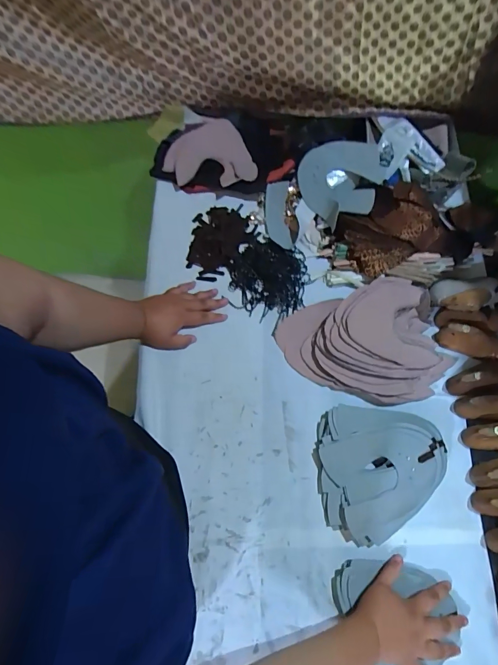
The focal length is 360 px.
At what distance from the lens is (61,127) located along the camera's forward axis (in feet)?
3.24

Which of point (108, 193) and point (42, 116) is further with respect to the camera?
point (108, 193)

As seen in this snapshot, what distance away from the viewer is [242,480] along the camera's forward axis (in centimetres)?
58.9

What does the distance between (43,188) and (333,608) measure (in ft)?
4.20

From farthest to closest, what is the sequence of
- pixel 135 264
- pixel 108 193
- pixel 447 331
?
pixel 135 264 → pixel 108 193 → pixel 447 331

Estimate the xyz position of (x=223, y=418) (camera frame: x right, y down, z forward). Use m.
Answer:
(-0.040, 0.153, 0.634)

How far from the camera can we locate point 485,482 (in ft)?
1.74

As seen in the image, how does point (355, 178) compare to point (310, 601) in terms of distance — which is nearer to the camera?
point (310, 601)

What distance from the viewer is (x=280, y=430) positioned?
0.62 metres

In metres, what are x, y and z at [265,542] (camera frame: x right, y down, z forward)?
(0.029, 0.335, 0.549)

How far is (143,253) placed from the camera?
4.492 ft

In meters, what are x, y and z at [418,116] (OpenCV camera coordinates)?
(0.382, -0.471, 0.818)

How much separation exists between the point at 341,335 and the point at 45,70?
2.801ft

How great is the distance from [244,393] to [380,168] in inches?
21.67

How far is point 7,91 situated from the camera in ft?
3.13

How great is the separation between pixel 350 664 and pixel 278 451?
0.30 metres

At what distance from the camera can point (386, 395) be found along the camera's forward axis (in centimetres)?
60.9

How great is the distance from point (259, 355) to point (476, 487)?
1.446 ft

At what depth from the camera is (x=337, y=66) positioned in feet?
2.48

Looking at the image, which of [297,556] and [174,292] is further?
[174,292]

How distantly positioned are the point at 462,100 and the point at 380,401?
2.195 ft

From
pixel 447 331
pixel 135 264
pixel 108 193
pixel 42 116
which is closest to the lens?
pixel 447 331

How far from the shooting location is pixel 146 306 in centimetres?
67.2
